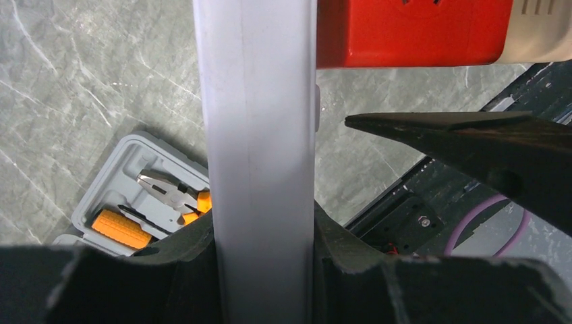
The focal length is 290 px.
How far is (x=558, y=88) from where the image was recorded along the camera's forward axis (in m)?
0.283

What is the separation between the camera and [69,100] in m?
0.246

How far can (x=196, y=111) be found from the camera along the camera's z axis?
0.261 m

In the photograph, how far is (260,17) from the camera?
66 millimetres

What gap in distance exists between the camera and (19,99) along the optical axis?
24.3 cm

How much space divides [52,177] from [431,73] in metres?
0.370

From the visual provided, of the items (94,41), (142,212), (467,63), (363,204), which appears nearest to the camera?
(467,63)

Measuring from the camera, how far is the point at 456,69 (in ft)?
0.877

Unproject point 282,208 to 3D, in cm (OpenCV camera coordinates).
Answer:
(-0.1, 1.2, 8.0)

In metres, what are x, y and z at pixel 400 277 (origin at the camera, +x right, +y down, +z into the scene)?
(0.015, 0.015, 0.037)

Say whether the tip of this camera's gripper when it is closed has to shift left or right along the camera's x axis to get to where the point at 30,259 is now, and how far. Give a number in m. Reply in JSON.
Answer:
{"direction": "left", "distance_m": 0.023}

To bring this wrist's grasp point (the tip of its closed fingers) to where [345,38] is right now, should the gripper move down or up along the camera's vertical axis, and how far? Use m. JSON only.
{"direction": "up", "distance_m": 0.056}

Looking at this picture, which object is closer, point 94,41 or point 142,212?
point 94,41

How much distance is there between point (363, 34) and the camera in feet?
0.293

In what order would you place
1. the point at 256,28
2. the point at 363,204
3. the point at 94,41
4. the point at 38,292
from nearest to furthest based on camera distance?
the point at 38,292, the point at 256,28, the point at 94,41, the point at 363,204

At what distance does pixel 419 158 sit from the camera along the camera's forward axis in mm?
306

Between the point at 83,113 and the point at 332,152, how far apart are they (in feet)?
0.754

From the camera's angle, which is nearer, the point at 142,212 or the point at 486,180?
the point at 486,180

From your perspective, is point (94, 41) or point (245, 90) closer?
point (245, 90)

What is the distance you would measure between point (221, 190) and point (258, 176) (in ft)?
0.036

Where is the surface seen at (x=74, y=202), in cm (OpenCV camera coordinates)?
(-21.1, 3.8, 28.9)

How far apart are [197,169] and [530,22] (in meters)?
0.241

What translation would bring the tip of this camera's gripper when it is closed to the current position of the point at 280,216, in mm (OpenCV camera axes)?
(5, -3, -68)

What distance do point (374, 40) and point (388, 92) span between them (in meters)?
0.196

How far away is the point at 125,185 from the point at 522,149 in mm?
297

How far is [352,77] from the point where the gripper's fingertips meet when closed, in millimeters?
162

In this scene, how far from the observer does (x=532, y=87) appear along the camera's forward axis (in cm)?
28.1
